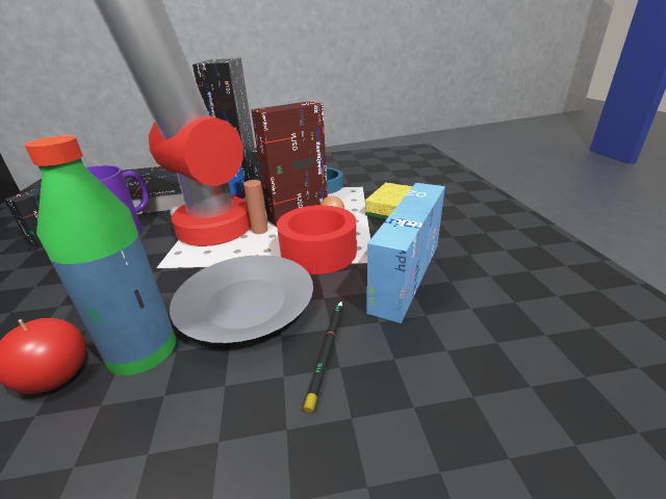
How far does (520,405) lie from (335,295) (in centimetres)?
20.7

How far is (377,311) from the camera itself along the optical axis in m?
0.38

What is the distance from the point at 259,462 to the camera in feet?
0.84

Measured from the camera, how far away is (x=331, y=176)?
0.73 m

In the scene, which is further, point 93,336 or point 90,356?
point 90,356

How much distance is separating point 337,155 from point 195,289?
0.58 meters

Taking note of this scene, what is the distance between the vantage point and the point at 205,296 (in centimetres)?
41.1

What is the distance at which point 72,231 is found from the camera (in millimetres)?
255

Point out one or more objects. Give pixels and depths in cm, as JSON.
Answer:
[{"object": "box", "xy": [290, 156], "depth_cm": 52.8}, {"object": "sponge", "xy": [385, 200], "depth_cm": 57.0}, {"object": "bottle", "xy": [100, 260], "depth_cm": 27.0}, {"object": "plate", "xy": [240, 298], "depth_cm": 40.9}]

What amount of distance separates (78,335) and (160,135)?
0.914 ft

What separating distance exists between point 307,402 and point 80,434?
0.18 m

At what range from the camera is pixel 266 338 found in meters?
0.36

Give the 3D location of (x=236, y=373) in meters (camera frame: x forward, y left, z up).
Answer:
(0.323, 0.087, -0.112)

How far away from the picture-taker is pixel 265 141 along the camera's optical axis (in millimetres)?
498

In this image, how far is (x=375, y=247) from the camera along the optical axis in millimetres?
338

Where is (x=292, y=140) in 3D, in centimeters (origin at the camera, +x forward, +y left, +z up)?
(52.0, 5.8, 15.7)

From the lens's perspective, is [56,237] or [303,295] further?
[303,295]

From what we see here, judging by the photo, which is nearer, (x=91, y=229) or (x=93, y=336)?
(x=91, y=229)
